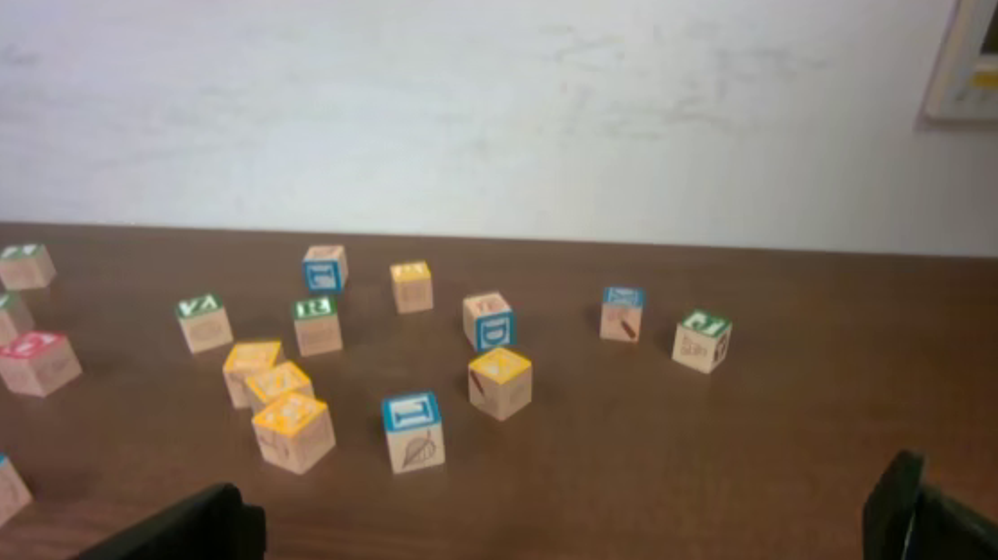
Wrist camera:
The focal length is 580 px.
the leaf at (420, 449) ↔ the block at (499, 372) distance (metres) ... 0.068
